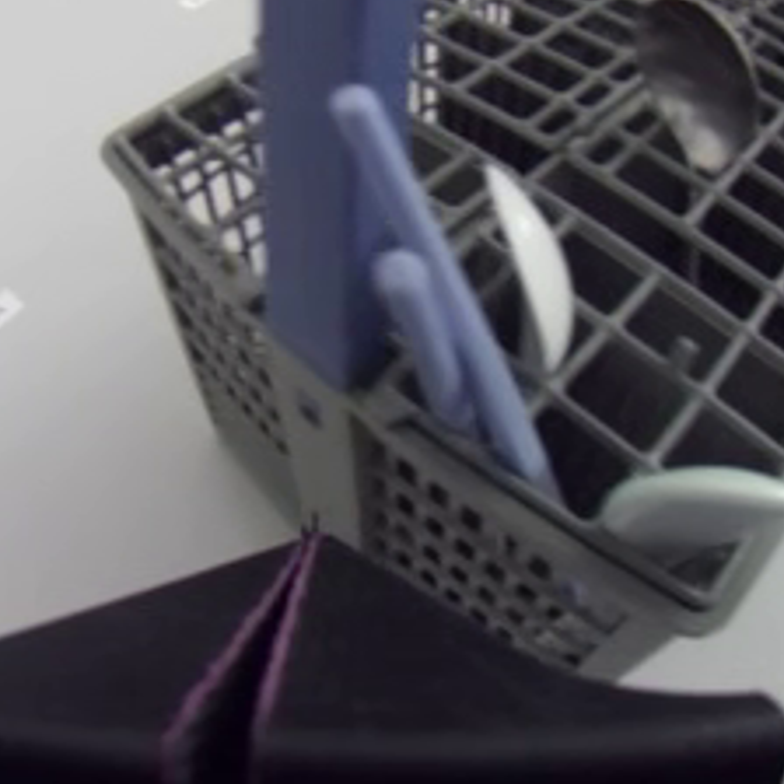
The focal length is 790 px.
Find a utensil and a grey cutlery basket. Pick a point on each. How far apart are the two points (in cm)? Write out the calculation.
Utensil: at (537, 253), depth ≈ 12.8 cm
Grey cutlery basket: at (740, 267), depth ≈ 13.7 cm
Difference in the image plane ≈ 4.3 cm
Depth difference = 13.7 - 12.8 = 0.9 cm
Total distance = sqrt(difference in the image plane^2 + depth difference^2) = sqrt(4.3^2 + 0.9^2) = 4.4 cm
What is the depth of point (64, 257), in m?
0.304
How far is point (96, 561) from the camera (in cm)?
22.9
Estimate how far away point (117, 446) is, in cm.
25.3
